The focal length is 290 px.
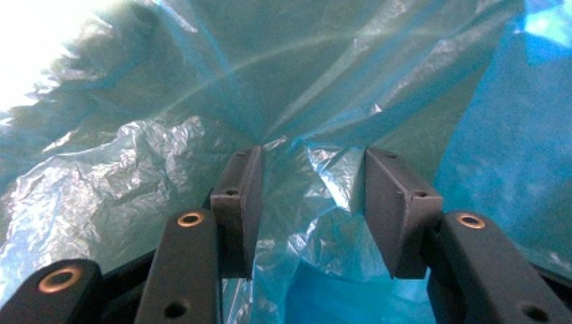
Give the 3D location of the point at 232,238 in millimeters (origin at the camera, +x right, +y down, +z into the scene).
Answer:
(-14, 20, 78)

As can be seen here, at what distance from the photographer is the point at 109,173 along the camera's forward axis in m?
0.12

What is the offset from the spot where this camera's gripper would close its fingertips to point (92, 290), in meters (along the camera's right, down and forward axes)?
(-0.046, 0.017, -0.059)

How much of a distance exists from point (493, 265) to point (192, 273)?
2.30 inches

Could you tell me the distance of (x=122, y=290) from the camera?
6.7cm

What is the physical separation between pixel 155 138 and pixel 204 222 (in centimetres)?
7.0

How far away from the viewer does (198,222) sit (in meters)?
0.07

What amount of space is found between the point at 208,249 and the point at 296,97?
0.08 m

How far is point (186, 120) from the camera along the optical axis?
0.12 meters

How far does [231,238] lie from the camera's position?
0.257ft

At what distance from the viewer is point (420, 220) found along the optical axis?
2.96 inches

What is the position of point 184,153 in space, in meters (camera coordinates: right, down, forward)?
(-0.044, -0.004, 0.126)

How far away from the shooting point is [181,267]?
57 millimetres

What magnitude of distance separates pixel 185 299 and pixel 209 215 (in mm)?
25

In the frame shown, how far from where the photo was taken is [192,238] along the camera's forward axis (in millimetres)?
65

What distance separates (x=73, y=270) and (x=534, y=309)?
84 millimetres

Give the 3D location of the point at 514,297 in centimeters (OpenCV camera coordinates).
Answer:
(3.9, 2.3, 5.0)

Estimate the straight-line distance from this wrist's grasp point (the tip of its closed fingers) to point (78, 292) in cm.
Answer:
7.9

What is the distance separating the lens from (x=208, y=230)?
0.07 meters
